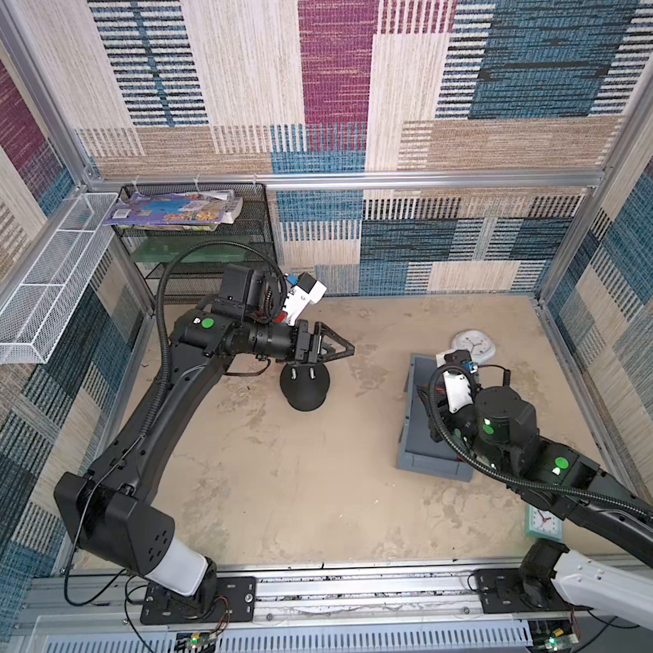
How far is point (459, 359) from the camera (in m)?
0.61
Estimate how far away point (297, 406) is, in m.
1.00
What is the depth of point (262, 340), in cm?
61.1
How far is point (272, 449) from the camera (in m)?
0.94
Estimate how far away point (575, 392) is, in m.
1.05
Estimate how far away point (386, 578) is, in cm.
78.7
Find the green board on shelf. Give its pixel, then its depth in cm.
(165, 248), 100.0 cm
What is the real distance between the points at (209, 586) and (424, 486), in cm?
45.8
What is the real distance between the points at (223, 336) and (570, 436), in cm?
84.5
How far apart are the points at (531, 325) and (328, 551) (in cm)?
81.7
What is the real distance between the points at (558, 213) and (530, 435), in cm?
76.6
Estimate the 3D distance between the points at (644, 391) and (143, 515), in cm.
98.4
